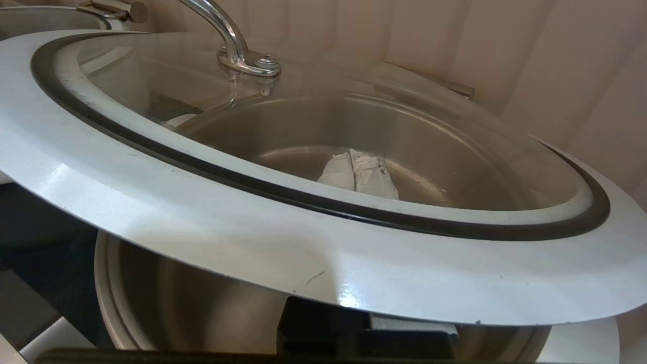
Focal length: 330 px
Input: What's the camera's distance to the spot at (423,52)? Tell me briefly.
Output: About 39.2 cm from the camera.
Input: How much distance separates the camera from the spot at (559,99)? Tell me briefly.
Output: About 34.1 cm.
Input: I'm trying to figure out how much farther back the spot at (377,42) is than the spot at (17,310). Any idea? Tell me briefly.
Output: Just about 12.5 cm.
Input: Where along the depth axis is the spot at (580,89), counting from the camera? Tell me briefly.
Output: It's about 32.6 cm away.
